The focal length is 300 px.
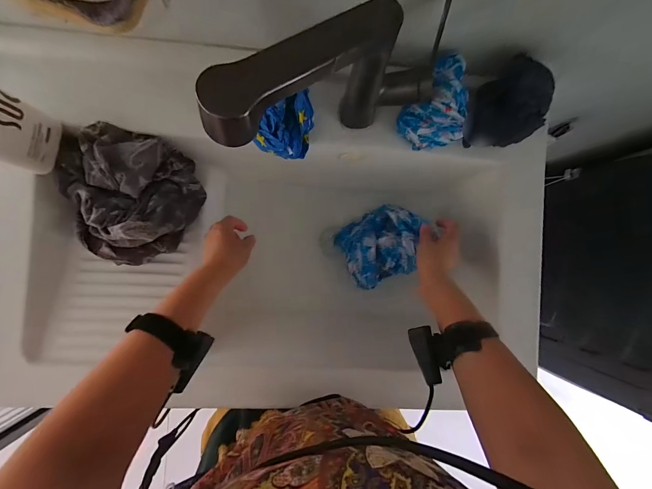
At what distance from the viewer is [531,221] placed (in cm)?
46.2

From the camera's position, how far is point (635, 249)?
2.106 ft

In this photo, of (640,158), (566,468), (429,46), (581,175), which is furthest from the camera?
(581,175)

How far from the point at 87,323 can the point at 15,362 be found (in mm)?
88

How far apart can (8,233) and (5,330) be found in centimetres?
12.9

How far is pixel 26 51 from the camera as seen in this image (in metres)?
0.39

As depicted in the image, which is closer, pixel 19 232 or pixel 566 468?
pixel 566 468

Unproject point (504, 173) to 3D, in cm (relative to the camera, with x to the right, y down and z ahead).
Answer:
(27.4, -10.9, 45.8)

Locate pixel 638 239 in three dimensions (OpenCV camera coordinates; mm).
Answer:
(666, -12, 635)

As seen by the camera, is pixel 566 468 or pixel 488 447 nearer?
pixel 566 468

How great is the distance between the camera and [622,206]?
690mm

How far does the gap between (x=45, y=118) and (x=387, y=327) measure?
634 millimetres

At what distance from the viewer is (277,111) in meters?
0.37

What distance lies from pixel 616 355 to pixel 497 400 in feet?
1.89

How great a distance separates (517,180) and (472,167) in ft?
0.25

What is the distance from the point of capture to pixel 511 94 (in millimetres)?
406

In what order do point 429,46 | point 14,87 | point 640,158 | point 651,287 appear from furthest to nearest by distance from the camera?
point 640,158 → point 651,287 → point 14,87 → point 429,46

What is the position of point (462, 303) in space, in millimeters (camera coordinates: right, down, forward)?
(179, 78, 391)

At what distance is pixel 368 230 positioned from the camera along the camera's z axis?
550 millimetres

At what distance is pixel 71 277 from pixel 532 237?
0.71m

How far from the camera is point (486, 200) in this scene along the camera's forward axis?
0.49 meters

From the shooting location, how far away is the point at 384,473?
0.22 m
